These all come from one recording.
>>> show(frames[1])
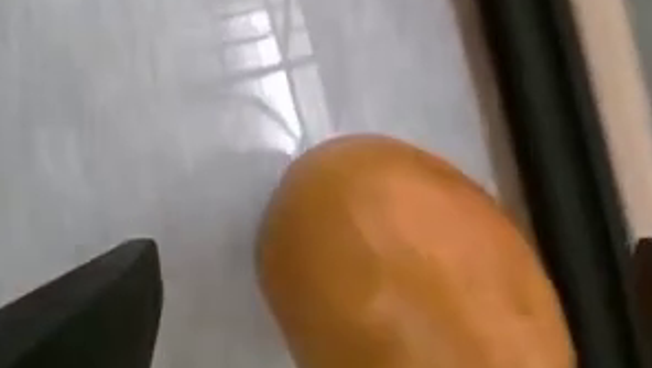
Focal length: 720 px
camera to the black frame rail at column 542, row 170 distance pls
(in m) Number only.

0.215

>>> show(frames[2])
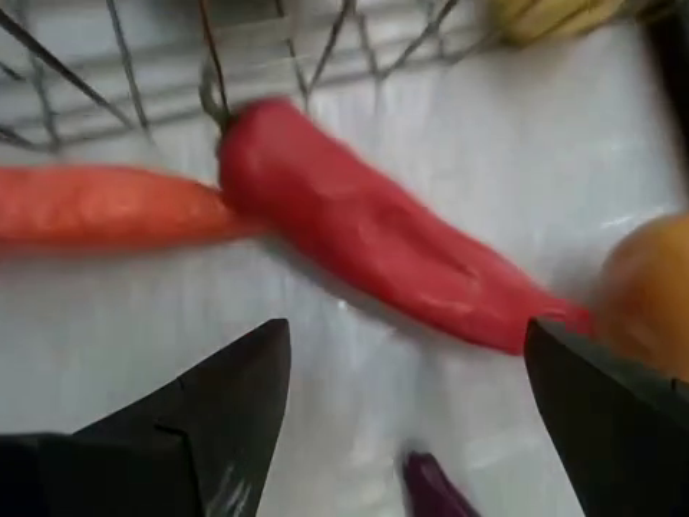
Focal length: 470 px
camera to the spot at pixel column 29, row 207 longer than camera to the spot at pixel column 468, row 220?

no

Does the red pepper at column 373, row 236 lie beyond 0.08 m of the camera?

yes

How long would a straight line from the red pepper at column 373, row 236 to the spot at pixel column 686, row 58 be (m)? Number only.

0.180

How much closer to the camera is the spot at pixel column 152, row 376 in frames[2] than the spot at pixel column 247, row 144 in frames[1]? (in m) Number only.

0.051

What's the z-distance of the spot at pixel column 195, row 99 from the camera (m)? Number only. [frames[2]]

0.183

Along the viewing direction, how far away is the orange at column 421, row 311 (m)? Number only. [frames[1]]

0.154

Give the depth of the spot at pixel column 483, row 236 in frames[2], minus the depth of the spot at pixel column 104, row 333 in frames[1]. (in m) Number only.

0.102

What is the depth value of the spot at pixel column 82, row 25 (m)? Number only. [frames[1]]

0.209

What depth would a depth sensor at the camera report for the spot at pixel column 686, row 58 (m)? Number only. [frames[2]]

0.204

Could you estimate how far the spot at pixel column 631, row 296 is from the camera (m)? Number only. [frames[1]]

0.211

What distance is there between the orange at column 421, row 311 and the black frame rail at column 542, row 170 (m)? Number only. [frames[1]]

0.082

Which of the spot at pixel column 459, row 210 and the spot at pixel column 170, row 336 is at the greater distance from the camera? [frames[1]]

spot at pixel column 170, row 336

